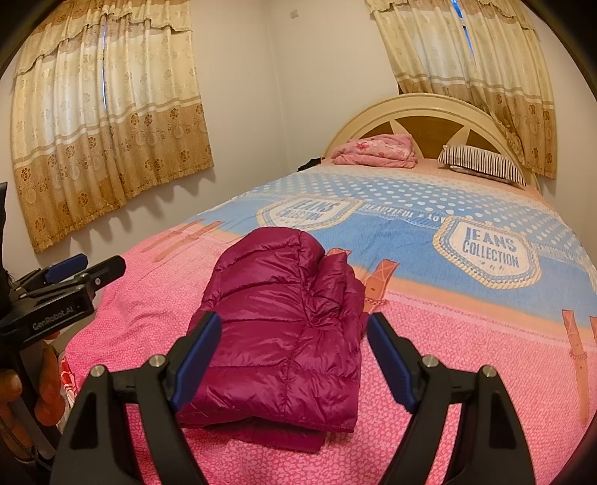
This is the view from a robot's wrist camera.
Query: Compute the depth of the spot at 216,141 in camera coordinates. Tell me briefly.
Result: Maybe 160.0 centimeters.
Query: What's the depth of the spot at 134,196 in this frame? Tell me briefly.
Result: Depth: 120.4 centimeters.
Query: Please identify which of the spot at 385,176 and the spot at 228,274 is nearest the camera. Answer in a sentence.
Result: That's the spot at 228,274.
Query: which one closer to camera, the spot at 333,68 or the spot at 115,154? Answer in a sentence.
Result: The spot at 115,154 sits closer.
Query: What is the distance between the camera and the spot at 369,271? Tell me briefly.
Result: Approximately 41.6 centimeters.
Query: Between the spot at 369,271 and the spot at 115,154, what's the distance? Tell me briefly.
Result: About 153.0 centimeters apart.
